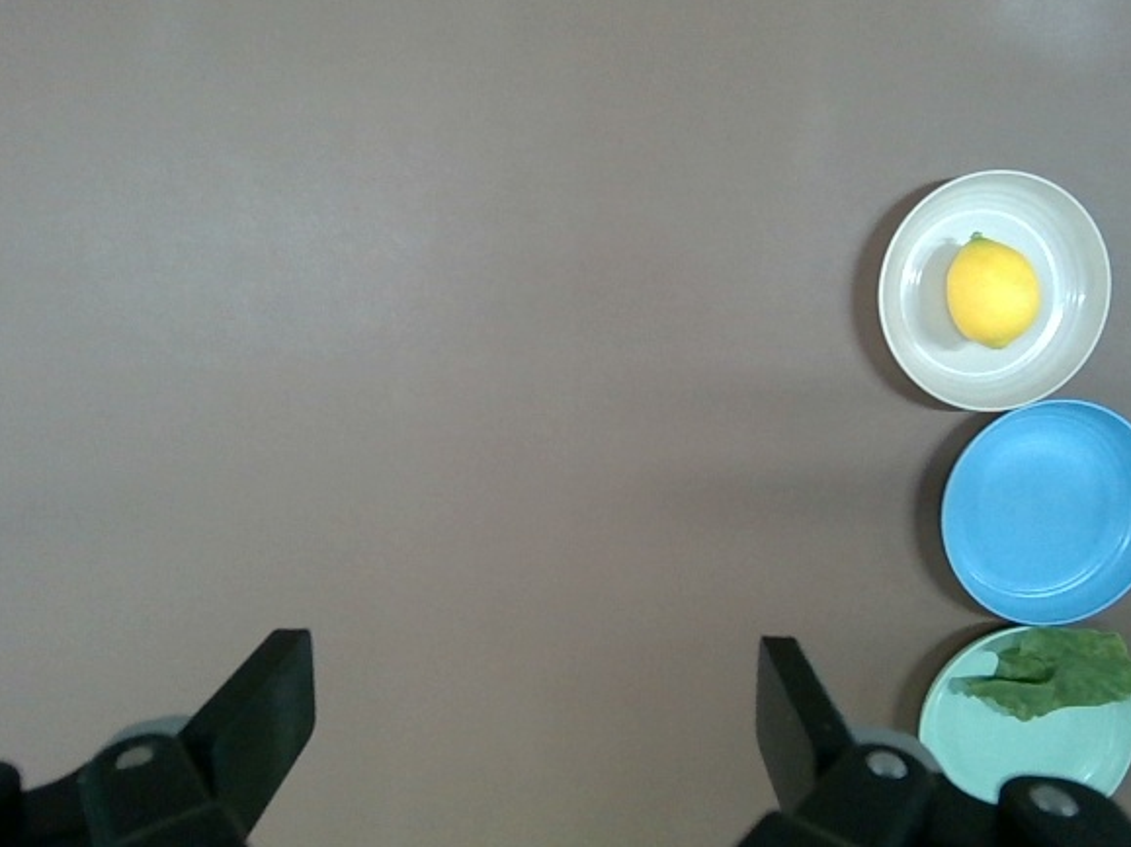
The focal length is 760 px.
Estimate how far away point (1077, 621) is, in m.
0.678
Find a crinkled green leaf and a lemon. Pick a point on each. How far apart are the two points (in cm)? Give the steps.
Crinkled green leaf: at (1053, 670), depth ≈ 66.7 cm
Lemon: at (993, 282), depth ≈ 57.4 cm
Difference in the image plane ≈ 34.9 cm
Depth difference = 66.7 - 57.4 = 9.3 cm
Straight-line distance = sqrt(difference in the image plane^2 + depth difference^2) = sqrt(34.9^2 + 9.3^2) = 36.1 cm
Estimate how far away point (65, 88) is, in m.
0.587
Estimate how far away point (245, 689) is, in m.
0.124
